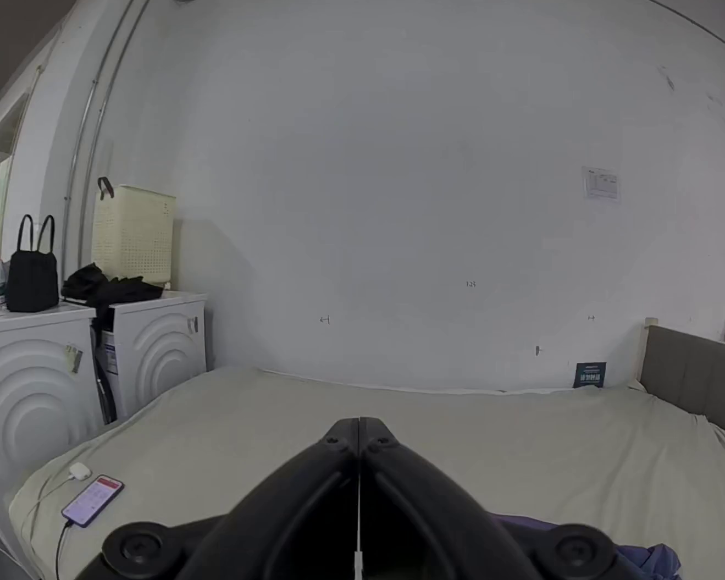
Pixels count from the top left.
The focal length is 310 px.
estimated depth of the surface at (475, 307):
129.2 centimetres
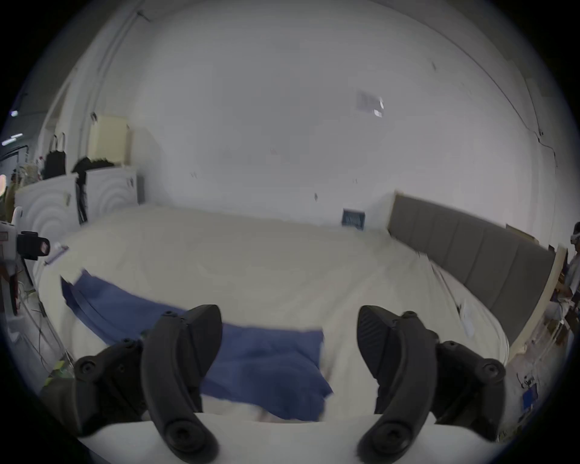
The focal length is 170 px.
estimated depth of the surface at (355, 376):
22.9 centimetres
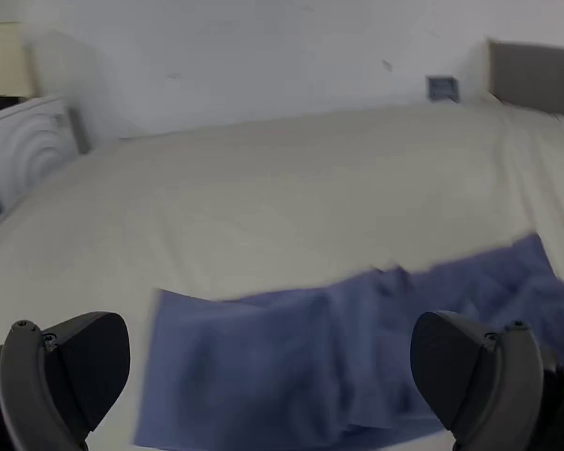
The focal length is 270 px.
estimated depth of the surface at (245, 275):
31.0 centimetres
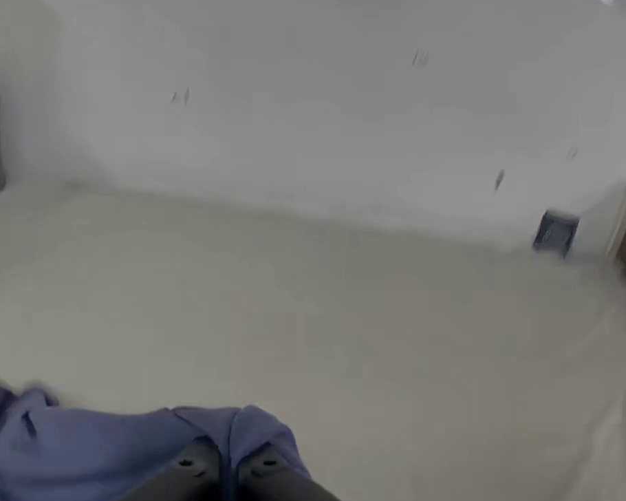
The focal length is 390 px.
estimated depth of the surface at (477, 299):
77.3 centimetres
